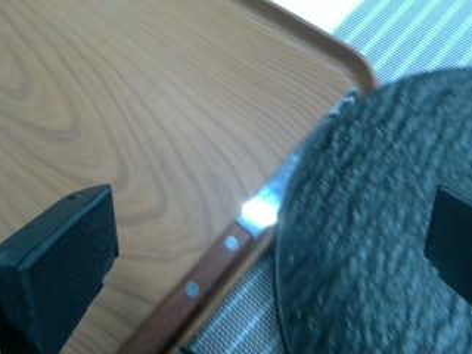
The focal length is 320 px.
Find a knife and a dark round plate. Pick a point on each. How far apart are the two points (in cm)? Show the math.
Knife: at (157, 335), depth ≈ 13.9 cm
Dark round plate: at (452, 129), depth ≈ 16.3 cm
Gap across the image ≈ 17.2 cm
Depth gap = 16.3 - 13.9 = 2.4 cm
Total distance = sqrt(gap across the image^2 + depth gap^2) = sqrt(17.2^2 + 2.4^2) = 17.4 cm
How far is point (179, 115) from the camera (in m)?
0.188
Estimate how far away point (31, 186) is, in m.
0.178
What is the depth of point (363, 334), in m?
0.134
